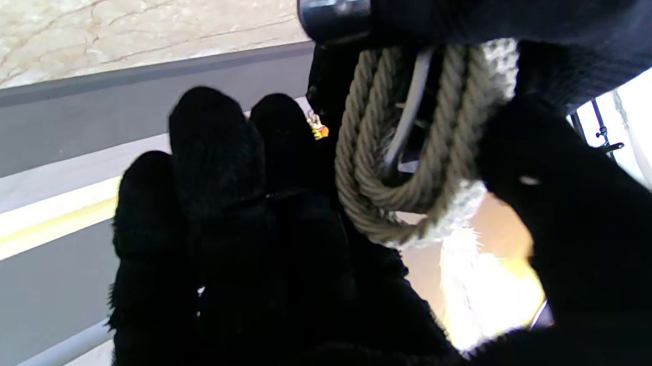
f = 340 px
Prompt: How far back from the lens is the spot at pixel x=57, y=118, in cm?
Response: 33.4 cm.

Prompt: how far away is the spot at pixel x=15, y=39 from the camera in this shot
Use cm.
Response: 25.1 cm.

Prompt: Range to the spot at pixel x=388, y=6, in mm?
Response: 67 mm.

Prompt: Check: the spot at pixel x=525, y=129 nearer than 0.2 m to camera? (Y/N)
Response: Y.

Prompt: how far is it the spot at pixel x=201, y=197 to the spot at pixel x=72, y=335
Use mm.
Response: 322 mm.

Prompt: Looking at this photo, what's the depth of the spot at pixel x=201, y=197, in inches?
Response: 3.0 in.

